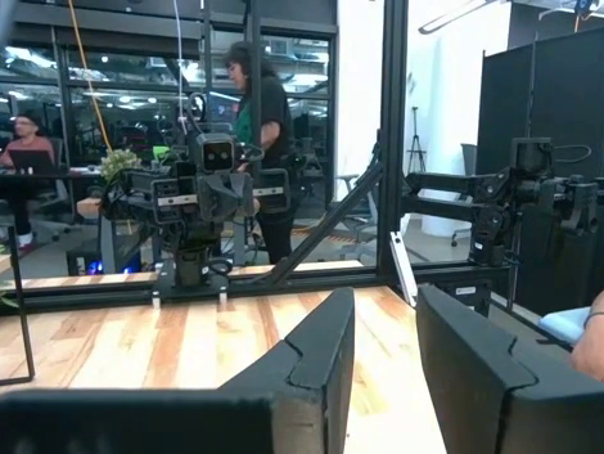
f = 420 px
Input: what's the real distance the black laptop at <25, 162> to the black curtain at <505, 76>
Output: Roughly 365.9 cm.
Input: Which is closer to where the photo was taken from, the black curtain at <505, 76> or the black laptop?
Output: The black curtain, I think.
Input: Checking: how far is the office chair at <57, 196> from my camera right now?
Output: Somewhere near 336.1 cm.
